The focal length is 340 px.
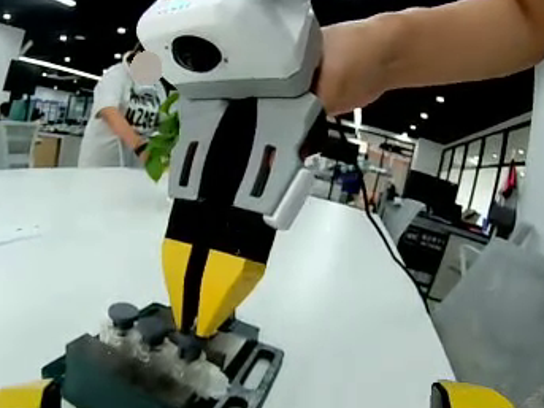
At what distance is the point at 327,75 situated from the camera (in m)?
0.173

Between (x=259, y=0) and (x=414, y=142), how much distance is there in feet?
22.519

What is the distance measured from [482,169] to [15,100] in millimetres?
6650

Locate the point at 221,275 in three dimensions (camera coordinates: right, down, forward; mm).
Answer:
(-24, 34, 159)

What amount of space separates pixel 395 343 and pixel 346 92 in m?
0.307

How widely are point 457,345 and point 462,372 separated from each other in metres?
0.051

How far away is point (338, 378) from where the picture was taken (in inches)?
10.54

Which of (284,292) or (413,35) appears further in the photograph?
(284,292)

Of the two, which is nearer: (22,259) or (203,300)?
(203,300)

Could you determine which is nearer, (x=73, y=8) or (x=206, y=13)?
(x=206, y=13)

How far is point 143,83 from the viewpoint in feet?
5.157

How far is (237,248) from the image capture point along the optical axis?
15.8 centimetres

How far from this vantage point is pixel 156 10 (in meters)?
0.123

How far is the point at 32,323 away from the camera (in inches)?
8.79

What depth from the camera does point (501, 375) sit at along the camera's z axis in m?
0.251

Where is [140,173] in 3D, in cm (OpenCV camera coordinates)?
(-56.0, -14.0, 136.4)

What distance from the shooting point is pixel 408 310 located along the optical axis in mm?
484
